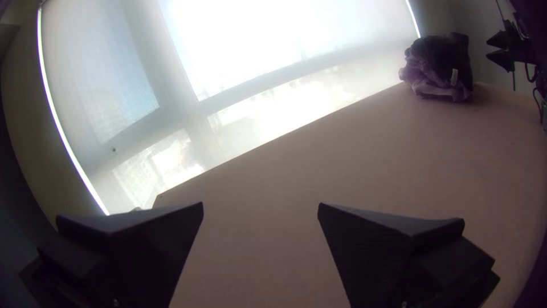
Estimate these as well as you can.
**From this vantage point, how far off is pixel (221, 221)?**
29 cm

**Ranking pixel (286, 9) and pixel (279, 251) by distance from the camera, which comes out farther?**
pixel (286, 9)

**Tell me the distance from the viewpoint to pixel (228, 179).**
41 cm

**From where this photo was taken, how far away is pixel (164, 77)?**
58 cm

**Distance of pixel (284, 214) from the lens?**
26 cm

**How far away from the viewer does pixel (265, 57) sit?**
63 cm

